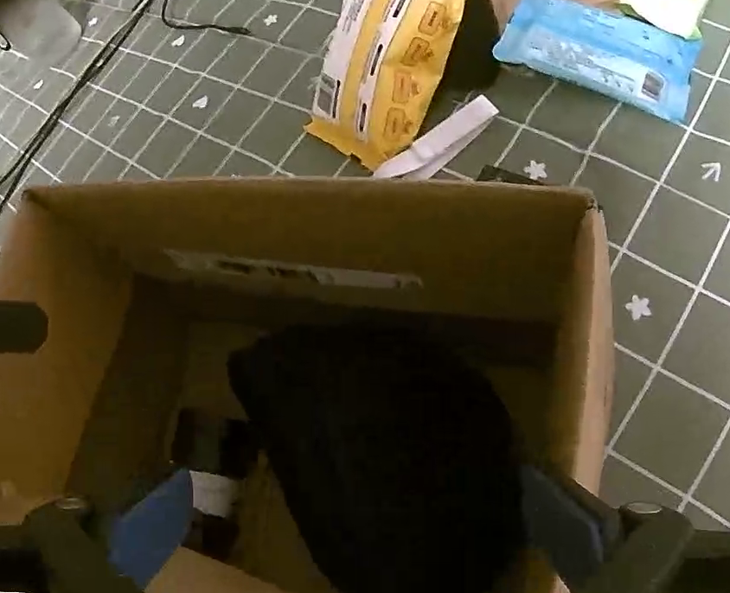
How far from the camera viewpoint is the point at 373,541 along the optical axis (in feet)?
0.873

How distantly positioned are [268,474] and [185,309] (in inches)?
4.18

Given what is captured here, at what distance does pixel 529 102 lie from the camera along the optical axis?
0.385 metres

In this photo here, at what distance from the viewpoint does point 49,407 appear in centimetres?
28.9

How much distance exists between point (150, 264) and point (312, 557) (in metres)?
0.168

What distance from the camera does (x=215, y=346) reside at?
1.240 ft

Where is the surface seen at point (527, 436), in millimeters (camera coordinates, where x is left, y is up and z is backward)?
(-77, -66, -297)

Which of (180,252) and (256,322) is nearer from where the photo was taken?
(180,252)

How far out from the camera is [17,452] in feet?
0.891

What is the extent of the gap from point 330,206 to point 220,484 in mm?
174

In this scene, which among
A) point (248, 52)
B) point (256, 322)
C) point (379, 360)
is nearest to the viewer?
point (379, 360)

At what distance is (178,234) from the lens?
10.58 inches

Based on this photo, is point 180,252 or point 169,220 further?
point 180,252

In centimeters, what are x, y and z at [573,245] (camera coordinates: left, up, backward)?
(-6.2, 1.5, -18.7)

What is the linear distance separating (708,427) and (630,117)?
0.616ft

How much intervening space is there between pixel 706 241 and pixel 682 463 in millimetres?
118

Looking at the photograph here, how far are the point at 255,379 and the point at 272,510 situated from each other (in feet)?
0.268

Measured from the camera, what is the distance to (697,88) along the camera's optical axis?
348 millimetres

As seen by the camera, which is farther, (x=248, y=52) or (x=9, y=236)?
(x=248, y=52)

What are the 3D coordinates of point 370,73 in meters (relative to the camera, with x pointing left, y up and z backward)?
(-0.003, 0.131, -0.364)

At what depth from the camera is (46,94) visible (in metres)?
0.615

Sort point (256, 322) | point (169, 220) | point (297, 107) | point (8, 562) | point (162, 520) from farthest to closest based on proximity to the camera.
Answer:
point (297, 107)
point (256, 322)
point (169, 220)
point (162, 520)
point (8, 562)

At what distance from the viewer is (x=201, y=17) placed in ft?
1.829
